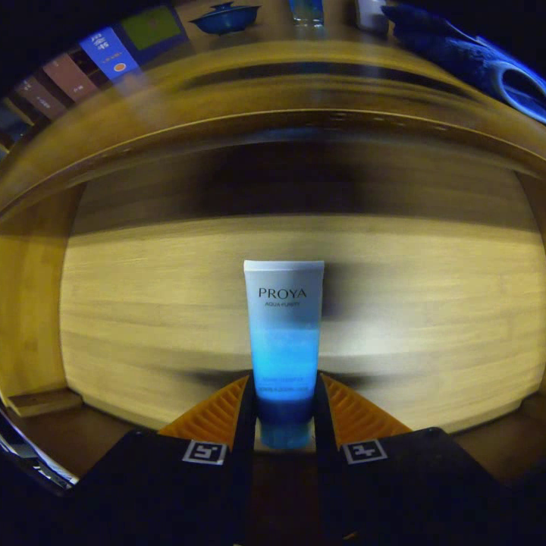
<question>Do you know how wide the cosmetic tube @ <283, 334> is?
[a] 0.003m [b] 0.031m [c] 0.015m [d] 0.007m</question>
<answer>b</answer>
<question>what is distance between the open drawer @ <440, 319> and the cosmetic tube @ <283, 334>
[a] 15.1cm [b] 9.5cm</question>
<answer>b</answer>
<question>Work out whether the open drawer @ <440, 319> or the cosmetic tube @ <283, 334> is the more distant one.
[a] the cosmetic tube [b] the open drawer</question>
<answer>b</answer>
